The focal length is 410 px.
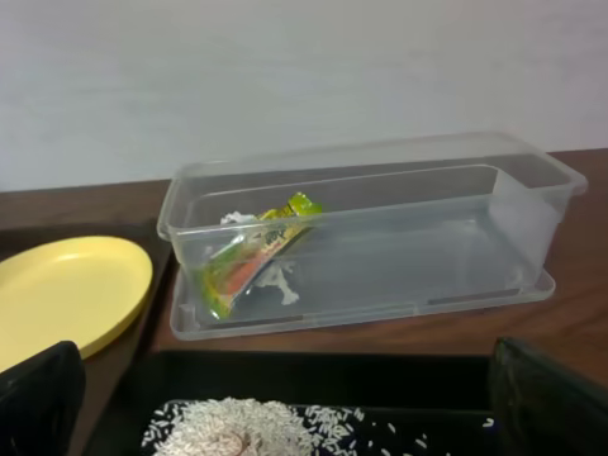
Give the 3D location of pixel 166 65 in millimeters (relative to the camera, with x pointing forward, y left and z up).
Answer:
(529, 182, 215)

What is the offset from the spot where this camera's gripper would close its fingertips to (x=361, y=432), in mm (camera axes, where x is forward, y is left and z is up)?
(160, -42, -91)

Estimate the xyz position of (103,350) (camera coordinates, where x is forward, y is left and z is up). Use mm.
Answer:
(317, 160, -97)

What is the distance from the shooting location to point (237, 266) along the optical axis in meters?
0.33

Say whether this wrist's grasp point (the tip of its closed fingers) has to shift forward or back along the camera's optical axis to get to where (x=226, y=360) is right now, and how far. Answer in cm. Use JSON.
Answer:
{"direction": "forward", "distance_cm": 17.5}

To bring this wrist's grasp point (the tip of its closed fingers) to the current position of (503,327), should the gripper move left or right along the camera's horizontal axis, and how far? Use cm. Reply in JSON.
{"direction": "right", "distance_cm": 16.1}

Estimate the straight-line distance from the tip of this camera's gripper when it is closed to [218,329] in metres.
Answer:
0.25

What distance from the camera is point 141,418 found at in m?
0.26

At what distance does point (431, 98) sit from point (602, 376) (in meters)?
0.40

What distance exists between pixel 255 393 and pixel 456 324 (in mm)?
167

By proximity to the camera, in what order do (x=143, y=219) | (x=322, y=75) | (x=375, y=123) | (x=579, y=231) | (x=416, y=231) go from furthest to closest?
(x=375, y=123), (x=322, y=75), (x=143, y=219), (x=579, y=231), (x=416, y=231)

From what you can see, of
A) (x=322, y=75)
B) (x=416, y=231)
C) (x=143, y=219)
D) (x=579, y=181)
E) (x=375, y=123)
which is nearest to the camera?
(x=579, y=181)

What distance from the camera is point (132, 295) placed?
0.36 meters

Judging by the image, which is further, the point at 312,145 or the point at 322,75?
the point at 312,145

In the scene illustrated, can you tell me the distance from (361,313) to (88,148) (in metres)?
0.47

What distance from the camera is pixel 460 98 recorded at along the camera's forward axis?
22.50 inches

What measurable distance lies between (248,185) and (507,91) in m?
0.40

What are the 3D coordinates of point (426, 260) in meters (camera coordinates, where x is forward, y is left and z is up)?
(0.398, -0.115, -0.031)

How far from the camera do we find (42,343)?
32.5cm

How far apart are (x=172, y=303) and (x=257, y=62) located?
1.102 ft

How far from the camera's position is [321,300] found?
35.5 centimetres

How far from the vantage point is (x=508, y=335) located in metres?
0.32

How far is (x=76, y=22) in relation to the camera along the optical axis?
19.57 inches

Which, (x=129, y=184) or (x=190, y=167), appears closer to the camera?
(x=190, y=167)

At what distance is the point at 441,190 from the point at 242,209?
7.99 inches

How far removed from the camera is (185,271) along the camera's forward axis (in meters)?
0.32

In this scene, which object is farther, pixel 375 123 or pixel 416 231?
pixel 375 123
